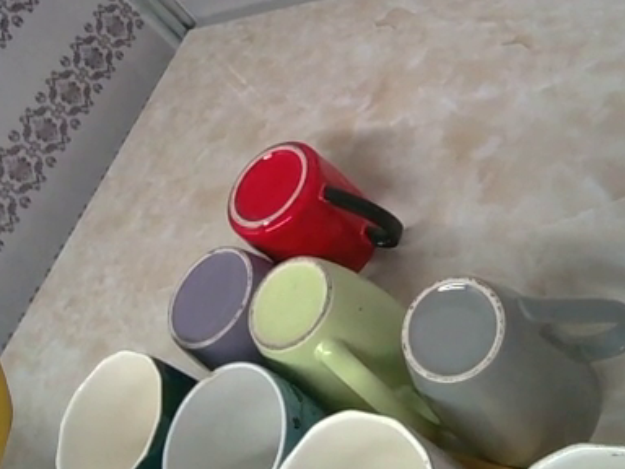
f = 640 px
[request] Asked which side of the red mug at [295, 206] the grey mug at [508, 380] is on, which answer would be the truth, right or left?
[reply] right
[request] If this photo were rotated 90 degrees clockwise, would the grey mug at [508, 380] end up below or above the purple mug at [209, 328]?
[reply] below
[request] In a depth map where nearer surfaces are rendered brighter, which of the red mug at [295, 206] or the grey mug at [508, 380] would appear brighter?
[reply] the grey mug
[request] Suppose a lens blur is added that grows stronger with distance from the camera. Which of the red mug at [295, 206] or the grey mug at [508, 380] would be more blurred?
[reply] the red mug
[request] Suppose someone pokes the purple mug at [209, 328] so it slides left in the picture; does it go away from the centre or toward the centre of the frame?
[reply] away from the centre
